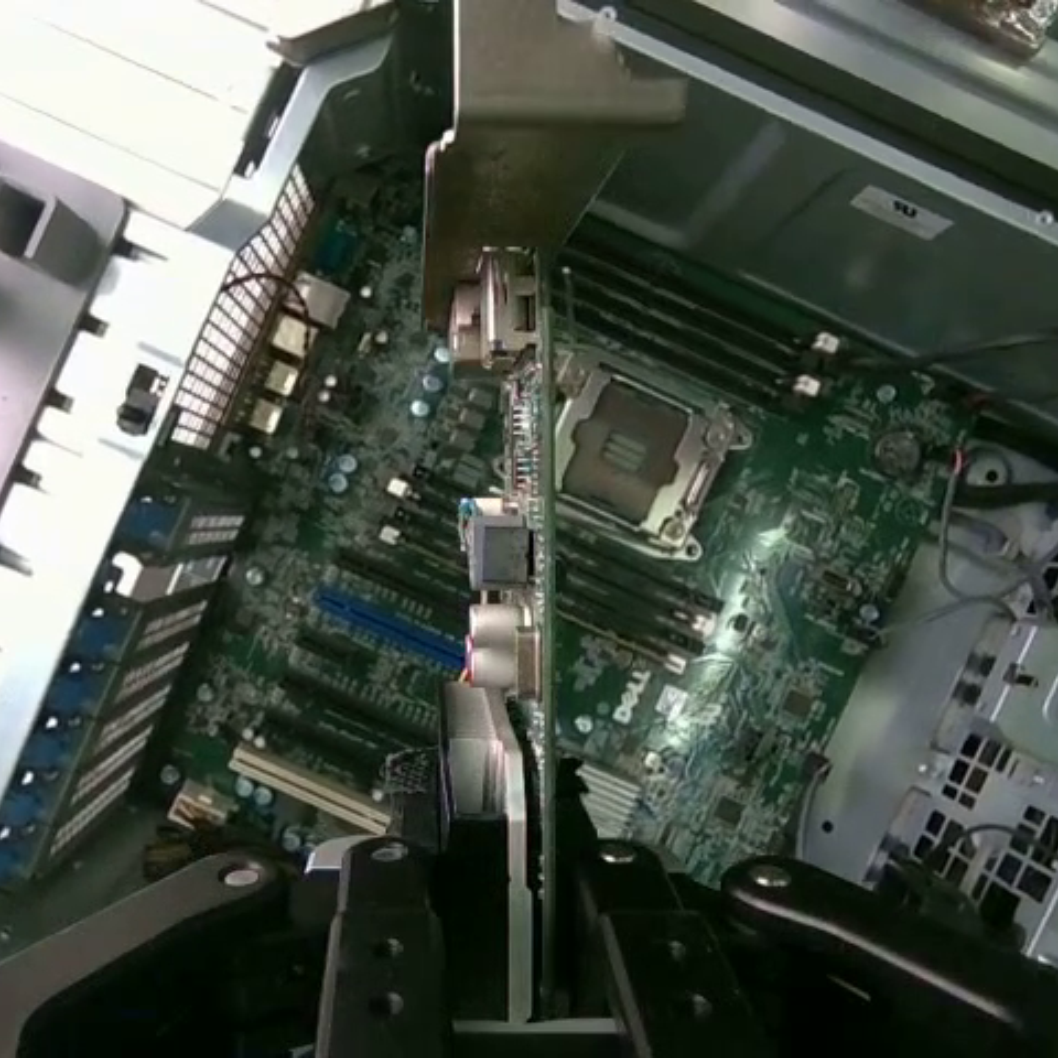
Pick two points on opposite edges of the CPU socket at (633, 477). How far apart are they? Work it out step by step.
Physical size ≈ 6.4 cm
Edges: (611, 527), (669, 396)
Size in the image = √((669 - 611)² + (527 - 396)²) = 143 px
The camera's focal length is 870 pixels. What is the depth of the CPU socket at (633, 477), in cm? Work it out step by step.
Depth = focal length × physical size / size in the image = 870 × 6.4 / 143 = 38.9 cm
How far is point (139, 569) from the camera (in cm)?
28.9
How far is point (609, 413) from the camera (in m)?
0.391
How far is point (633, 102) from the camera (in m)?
0.093
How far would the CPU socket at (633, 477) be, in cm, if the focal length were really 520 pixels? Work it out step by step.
Depth = focal length × physical size / size in the image = 520 × 6.4 / 143 = 23.3 cm
